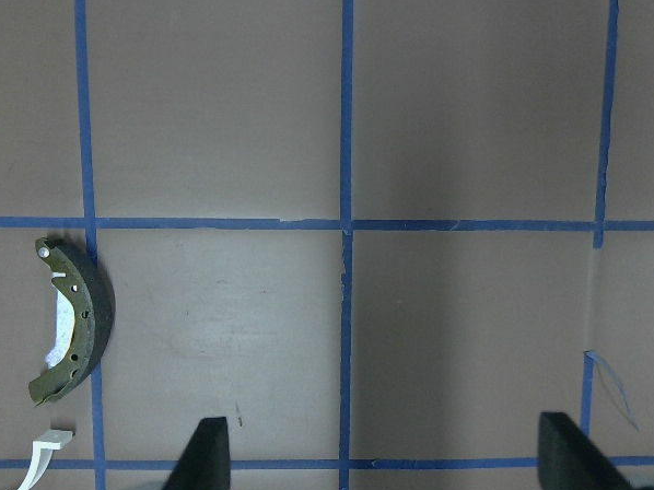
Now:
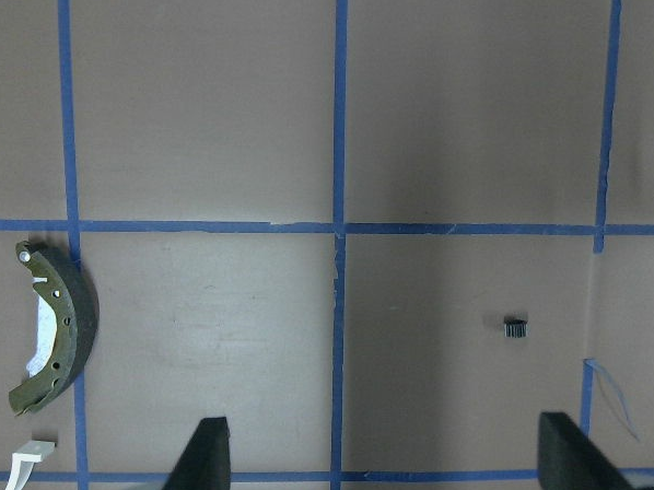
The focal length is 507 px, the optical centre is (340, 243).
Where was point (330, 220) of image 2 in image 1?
[338, 217]
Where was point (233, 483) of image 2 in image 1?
[242, 474]
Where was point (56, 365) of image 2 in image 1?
[74, 357]
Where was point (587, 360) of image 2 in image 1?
[588, 352]
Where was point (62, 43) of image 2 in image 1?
[79, 46]
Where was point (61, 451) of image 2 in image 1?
[79, 439]
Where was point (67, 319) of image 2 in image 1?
[84, 313]
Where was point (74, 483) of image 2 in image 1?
[92, 471]
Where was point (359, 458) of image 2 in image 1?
[366, 447]
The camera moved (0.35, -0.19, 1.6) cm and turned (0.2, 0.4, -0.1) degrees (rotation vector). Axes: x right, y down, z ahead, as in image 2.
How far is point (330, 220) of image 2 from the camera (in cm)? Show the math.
Same point in image 1: (338, 217)
Lens distortion: small
Corrected for the turn = (338, 217) rotated by (-0.2, -0.4, 0.1) degrees = (335, 219)
Disparity in x = 335 - 330 = 5 px, too small to triangulate
Depth ≈ 46.3 cm
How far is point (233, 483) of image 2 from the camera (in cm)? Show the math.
Same point in image 1: (242, 474)
Lens distortion: small
Corrected for the turn = (242, 474) rotated by (-0.2, -0.4, 0.1) degrees = (238, 476)
Disparity in y = 476 - 483 = -7 px, too small to triangulate
Depth ≈ 48.9 cm
